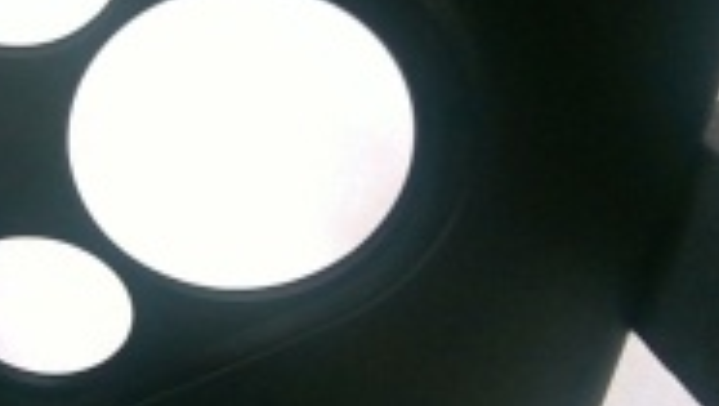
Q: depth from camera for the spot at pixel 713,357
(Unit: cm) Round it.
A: 9 centimeters
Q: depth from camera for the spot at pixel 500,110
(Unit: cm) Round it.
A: 8 centimeters
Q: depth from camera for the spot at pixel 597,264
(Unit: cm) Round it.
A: 9 centimeters
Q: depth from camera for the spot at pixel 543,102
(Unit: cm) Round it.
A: 8 centimeters
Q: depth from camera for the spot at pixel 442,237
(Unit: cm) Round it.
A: 8 centimeters
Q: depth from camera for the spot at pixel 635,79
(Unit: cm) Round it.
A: 8 centimeters
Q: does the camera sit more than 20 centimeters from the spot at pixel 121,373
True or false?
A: false
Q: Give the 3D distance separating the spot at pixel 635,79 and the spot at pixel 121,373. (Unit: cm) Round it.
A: 6 centimeters
